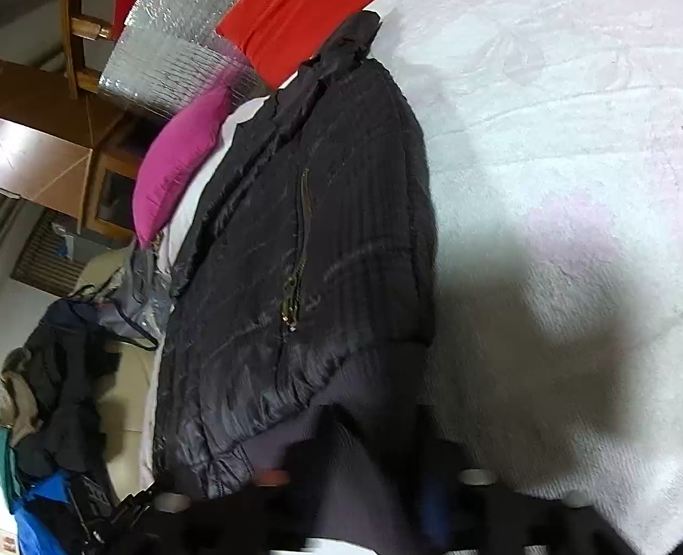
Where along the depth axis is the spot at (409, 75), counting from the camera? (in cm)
23.5 centimeters.

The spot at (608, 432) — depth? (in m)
The camera is 0.073 meters from the spot at (608, 432).

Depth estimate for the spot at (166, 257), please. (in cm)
Looks like 83.3 centimeters.

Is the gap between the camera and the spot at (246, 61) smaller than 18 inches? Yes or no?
no

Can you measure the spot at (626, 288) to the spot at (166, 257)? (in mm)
949 millimeters

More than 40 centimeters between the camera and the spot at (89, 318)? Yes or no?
yes

